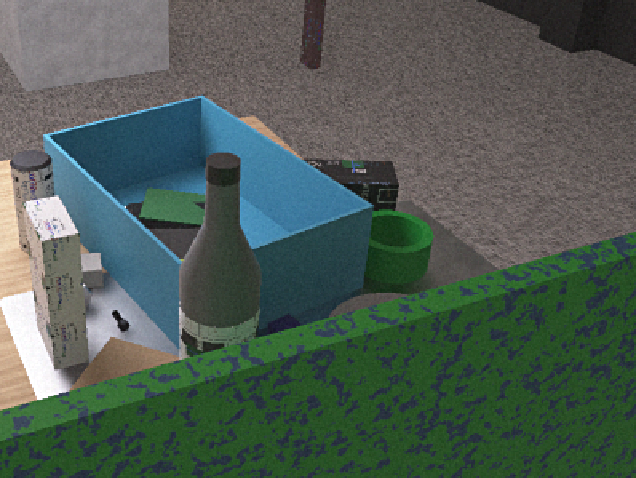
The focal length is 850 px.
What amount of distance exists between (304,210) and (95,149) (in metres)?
0.315

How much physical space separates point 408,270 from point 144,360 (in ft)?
1.211

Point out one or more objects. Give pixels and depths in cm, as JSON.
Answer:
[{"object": "block", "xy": [91, 270], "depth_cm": 102.5}, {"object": "tile", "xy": [173, 207], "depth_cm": 118.8}]

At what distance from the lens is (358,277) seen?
3.539ft

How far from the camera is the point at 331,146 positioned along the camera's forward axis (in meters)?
2.757

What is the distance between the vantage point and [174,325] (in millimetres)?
949

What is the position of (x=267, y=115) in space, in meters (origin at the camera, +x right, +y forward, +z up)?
(-0.172, 2.917, 0.425)

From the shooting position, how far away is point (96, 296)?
3.365 ft

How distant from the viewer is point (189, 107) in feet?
4.114

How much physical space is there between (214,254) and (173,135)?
56.0cm

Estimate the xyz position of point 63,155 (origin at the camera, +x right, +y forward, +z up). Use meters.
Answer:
(-0.333, 1.079, 0.109)

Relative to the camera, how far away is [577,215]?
2509 millimetres

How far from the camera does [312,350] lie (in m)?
0.463

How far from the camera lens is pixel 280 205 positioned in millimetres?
1177

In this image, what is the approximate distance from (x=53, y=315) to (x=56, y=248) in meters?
0.084
